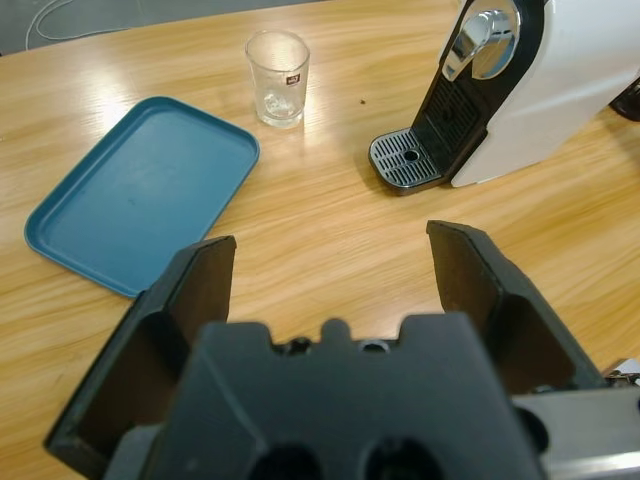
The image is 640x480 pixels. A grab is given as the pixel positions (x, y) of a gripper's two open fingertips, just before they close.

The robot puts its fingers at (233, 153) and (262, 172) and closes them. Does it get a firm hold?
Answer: No

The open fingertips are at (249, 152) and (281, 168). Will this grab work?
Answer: No

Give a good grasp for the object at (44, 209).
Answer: [[90, 136], [126, 153]]

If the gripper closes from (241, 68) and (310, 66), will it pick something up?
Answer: Yes

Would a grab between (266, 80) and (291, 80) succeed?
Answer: No

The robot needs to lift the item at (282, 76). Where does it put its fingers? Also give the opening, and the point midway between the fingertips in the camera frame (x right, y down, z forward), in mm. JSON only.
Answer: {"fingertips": [[240, 71], [314, 75]], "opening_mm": 90, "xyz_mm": [-59, -227, 362]}

